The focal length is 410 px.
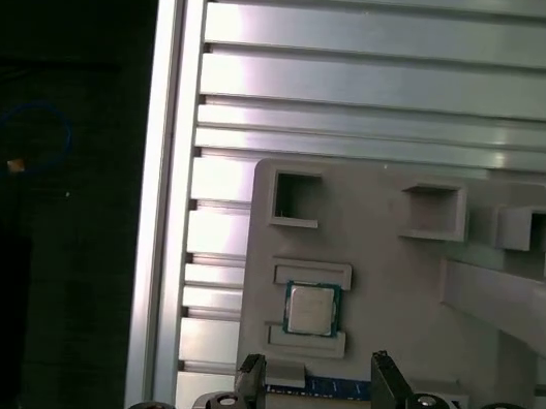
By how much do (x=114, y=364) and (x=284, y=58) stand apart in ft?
3.686

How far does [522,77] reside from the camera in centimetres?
30.0

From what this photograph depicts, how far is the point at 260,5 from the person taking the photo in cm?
31.4

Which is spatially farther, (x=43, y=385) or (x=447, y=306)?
(x=43, y=385)

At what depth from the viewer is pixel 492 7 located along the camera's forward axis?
304 millimetres

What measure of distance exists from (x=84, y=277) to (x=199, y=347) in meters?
1.009

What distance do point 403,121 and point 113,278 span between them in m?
1.071

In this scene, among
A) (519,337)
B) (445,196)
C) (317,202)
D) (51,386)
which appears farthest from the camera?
(51,386)

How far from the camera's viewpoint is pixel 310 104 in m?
0.309

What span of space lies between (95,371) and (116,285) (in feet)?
0.818

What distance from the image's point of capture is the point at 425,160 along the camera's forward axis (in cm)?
30.2

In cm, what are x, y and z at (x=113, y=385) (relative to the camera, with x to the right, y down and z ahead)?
(-45.1, 51.3, 116.9)

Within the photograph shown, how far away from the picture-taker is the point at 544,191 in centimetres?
29.2

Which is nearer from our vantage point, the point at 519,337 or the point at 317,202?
the point at 519,337

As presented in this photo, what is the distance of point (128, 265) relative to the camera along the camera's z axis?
1.180 metres

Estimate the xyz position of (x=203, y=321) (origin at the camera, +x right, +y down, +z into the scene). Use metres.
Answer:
(-0.052, 0.087, 0.306)

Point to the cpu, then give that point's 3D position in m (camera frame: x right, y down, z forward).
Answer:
(310,309), at (0.026, 0.073, 0.281)

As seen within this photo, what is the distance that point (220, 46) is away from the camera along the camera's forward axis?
1.037ft
